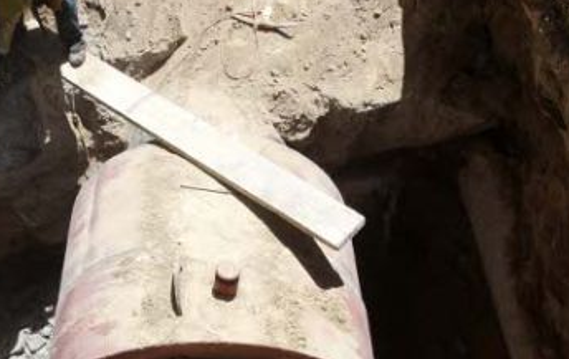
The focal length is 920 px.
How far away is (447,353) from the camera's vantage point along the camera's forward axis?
5917 millimetres

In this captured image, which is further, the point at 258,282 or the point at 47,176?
the point at 47,176

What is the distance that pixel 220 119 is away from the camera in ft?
17.2

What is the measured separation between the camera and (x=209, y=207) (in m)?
4.04

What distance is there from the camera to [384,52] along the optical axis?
5.66 metres

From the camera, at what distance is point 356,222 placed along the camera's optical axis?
404 cm

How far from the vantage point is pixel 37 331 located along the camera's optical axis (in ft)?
20.0

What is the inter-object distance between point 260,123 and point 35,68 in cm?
144

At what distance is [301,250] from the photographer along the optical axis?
13.2ft

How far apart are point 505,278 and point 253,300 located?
2443 millimetres

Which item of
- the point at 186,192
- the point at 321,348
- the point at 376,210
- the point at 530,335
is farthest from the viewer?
the point at 376,210

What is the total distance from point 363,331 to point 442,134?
7.70ft

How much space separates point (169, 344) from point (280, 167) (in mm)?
1270

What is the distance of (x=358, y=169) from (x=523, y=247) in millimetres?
1238

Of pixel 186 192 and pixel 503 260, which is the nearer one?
pixel 186 192

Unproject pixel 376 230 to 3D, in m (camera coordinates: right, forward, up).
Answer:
(0.61, 6.24, -0.34)

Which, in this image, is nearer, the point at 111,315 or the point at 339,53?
the point at 111,315

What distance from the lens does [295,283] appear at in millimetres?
3774

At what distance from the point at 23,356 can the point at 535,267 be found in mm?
3296

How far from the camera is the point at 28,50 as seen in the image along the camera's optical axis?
5569 millimetres

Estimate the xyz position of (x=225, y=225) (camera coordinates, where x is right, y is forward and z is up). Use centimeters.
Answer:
(-25, 394, -20)

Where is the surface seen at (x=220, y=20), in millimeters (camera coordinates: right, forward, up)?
(-401, 5779, 992)

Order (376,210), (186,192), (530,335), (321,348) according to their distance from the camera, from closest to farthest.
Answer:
(321,348), (186,192), (530,335), (376,210)
